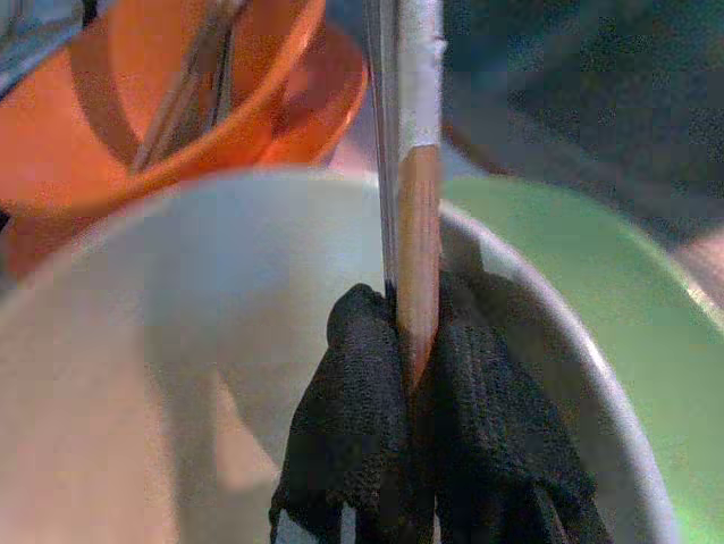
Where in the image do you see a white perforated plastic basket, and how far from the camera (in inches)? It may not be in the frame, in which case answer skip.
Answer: skip
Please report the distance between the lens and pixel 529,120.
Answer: About 7.8 inches from the camera.
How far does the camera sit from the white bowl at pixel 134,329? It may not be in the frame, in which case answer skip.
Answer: Roughly 4.9 inches from the viewpoint.
